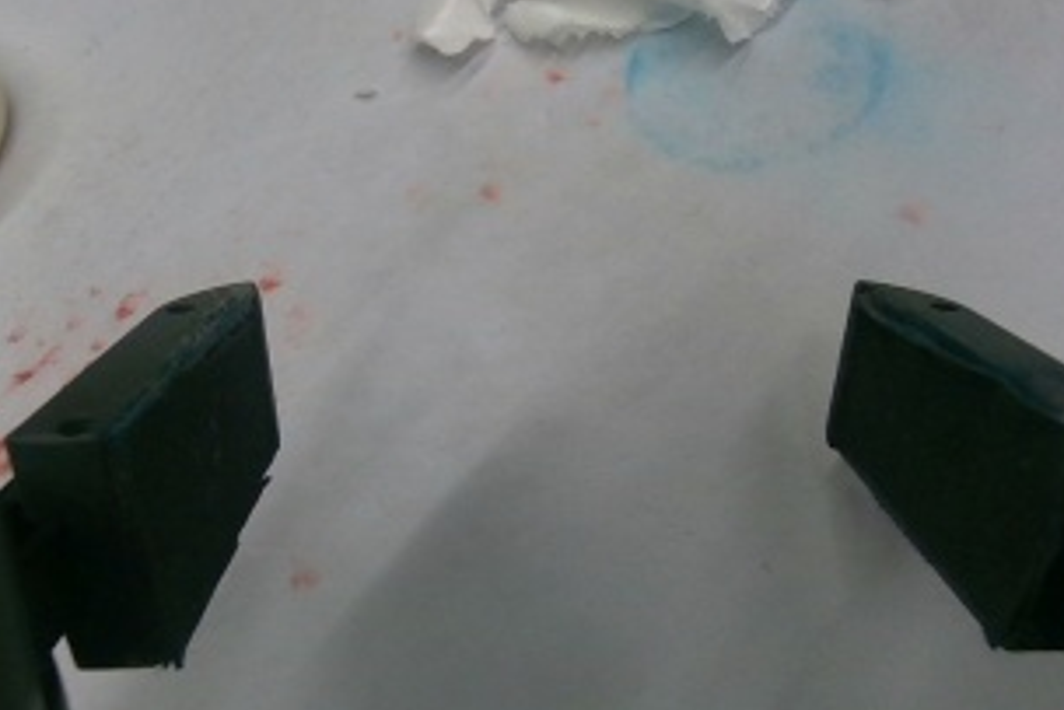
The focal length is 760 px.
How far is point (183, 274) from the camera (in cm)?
15.1
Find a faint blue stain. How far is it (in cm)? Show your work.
Pixel: (740, 106)
Edges: (632, 116), (895, 58)
Span in pixels = √((895 - 632)² + (116 - 58)²) = 269 px
Real span ≈ 4.6 cm
Distance = focal length × real span / span in pixels = 760 × 4.6 / 269 = 13.0 cm
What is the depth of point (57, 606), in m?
0.069
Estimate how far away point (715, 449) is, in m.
0.108
